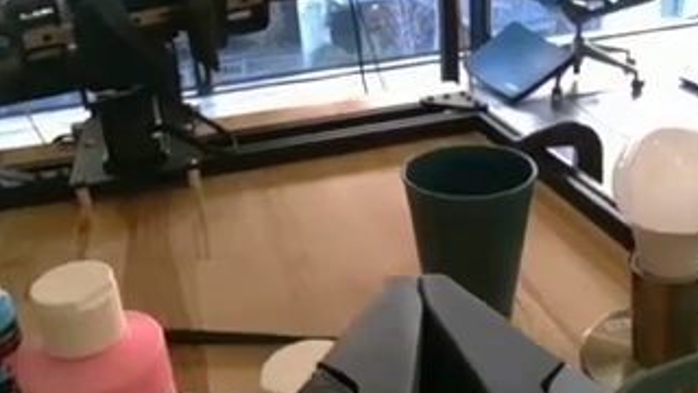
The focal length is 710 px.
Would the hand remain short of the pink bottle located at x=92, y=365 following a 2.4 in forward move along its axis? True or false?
true

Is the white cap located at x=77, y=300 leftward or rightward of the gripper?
Left, I think.

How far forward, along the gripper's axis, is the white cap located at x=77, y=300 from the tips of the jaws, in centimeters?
Around 10.1 cm to go.

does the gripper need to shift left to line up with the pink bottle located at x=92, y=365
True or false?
true

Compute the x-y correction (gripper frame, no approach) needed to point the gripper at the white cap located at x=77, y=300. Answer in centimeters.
The gripper should go 10.1 cm left and 6.0 cm down.

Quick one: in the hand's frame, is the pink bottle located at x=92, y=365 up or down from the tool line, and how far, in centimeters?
Move 8.3 cm down.

